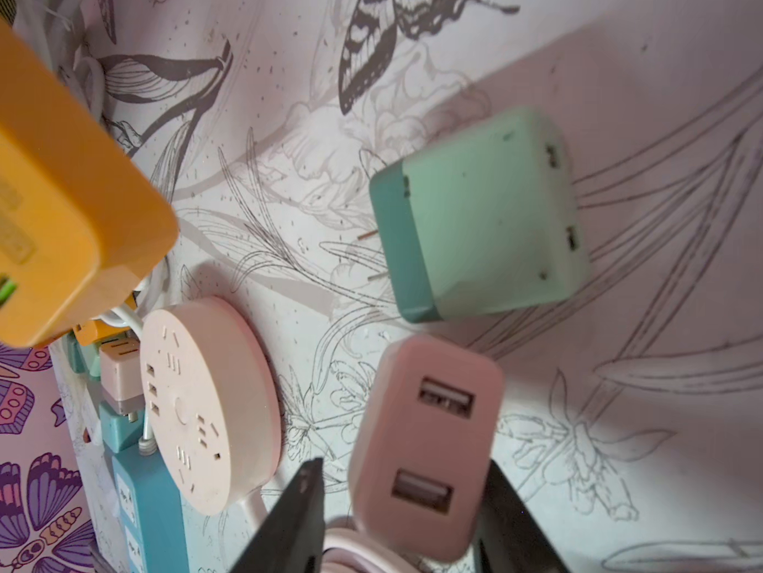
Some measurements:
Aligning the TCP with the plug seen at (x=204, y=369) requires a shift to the left.
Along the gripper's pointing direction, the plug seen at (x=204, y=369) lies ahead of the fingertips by 74 millimetres.
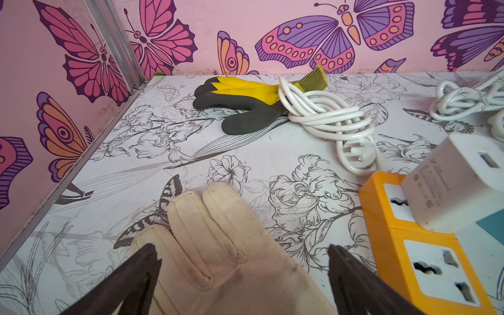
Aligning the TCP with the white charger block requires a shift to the right.
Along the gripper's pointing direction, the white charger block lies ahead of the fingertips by 36 millimetres.
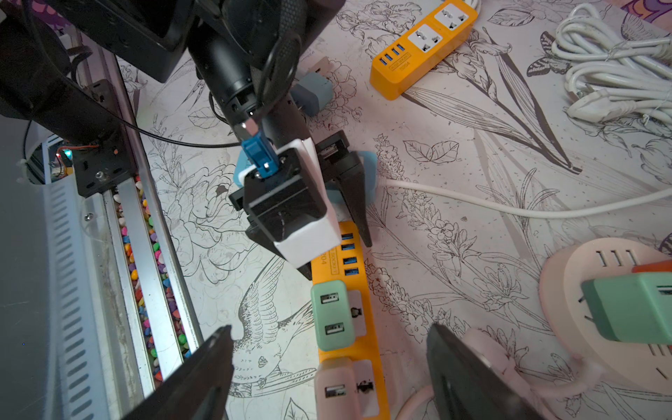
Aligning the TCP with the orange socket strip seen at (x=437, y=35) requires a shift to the right.
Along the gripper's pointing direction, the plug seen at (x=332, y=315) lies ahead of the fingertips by 55 millimetres.
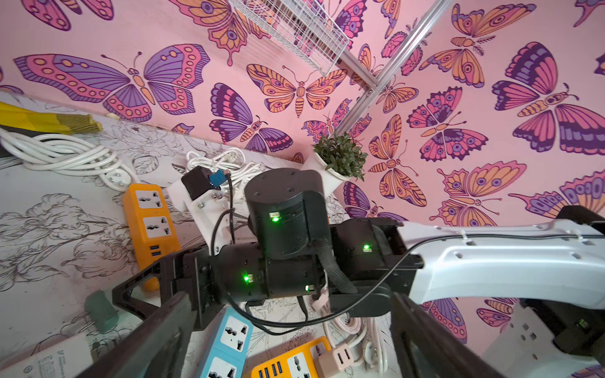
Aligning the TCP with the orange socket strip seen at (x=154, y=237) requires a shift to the left.
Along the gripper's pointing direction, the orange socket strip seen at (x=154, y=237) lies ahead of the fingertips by 184 millimetres.
